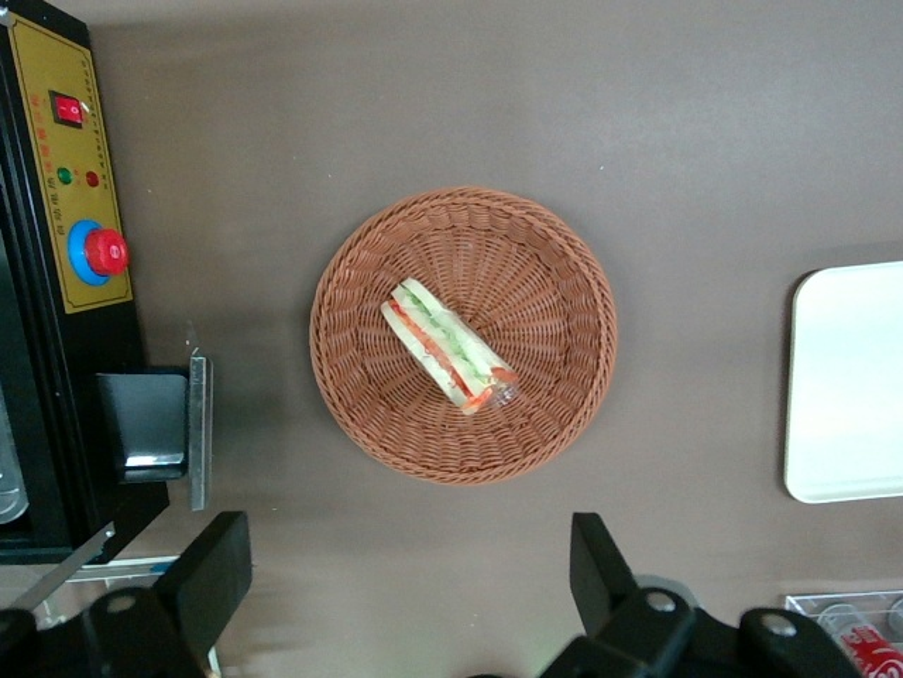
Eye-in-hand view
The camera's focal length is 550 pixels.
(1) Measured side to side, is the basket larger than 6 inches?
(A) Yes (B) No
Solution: A
